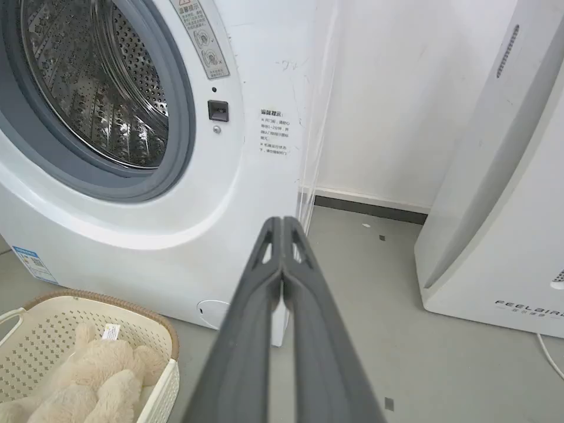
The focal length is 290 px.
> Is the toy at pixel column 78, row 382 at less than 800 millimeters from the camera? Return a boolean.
True
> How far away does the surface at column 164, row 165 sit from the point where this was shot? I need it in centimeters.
37.5 centimeters
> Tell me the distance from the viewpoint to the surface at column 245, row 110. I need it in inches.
11.4 inches
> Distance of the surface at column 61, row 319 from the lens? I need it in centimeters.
52.4 centimeters
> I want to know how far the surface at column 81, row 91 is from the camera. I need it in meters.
0.535 meters
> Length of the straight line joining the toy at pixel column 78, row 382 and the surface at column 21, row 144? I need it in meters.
0.368 meters
